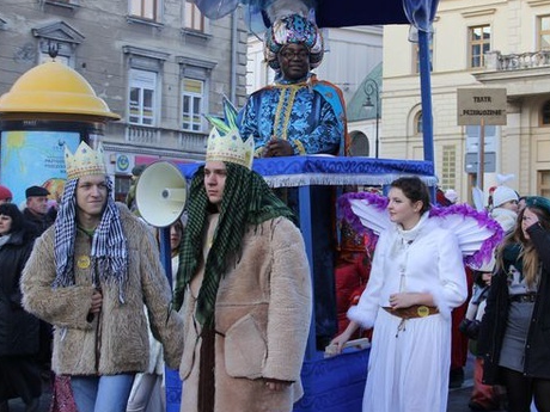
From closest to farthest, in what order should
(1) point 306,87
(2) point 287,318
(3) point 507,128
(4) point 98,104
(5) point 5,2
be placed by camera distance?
1. (2) point 287,318
2. (1) point 306,87
3. (4) point 98,104
4. (5) point 5,2
5. (3) point 507,128

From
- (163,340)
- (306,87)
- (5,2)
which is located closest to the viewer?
(163,340)

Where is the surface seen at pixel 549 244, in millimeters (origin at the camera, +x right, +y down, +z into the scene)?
(1817, 254, 6448)

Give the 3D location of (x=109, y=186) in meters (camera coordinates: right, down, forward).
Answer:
(-0.91, -0.11, 5.40)

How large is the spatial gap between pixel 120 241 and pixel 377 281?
172 cm

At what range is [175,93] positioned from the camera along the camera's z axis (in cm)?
3367

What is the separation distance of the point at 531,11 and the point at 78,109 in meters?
33.6

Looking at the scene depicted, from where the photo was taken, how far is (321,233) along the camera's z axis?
685 cm

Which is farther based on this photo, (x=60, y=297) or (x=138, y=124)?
(x=138, y=124)

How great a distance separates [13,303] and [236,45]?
92.1 ft

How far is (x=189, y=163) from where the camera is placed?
626cm

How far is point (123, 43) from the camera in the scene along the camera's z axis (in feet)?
105

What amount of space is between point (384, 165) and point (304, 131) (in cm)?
79

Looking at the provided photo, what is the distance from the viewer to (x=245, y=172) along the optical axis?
4.76 m

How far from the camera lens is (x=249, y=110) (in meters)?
7.48

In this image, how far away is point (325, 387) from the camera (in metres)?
5.94

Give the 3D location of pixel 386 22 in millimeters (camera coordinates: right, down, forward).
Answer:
(1022, -1684, 8909)

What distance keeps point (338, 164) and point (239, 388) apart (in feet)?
6.64

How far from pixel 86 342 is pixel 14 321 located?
148 inches

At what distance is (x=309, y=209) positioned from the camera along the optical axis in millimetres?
5901

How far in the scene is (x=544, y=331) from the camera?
6494 millimetres

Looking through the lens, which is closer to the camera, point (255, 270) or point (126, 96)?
point (255, 270)

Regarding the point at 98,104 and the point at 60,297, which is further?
the point at 98,104
